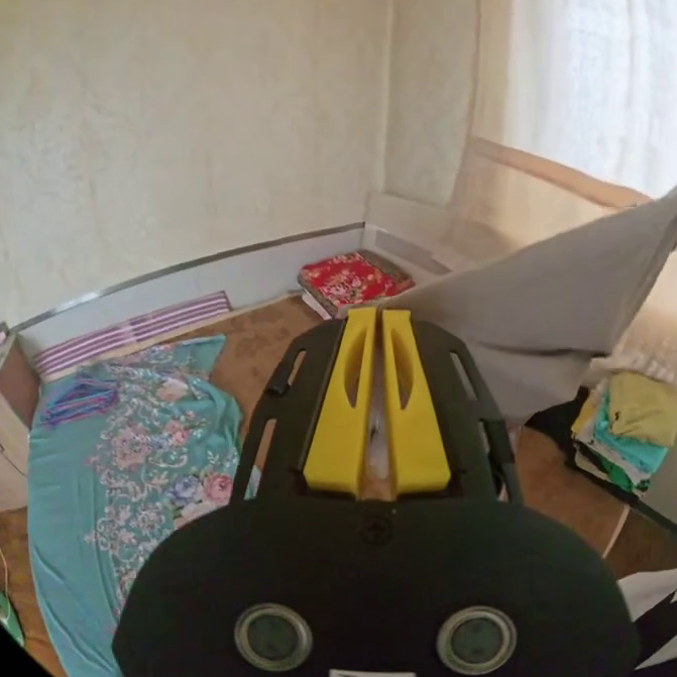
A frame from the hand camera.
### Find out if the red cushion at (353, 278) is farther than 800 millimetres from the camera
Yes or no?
yes

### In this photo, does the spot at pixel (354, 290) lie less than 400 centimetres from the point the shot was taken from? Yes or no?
yes

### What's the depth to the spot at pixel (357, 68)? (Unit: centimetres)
128.0

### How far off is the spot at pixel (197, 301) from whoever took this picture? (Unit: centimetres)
169.3

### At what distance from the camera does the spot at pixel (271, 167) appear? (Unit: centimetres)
147.9

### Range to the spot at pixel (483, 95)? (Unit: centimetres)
92.7

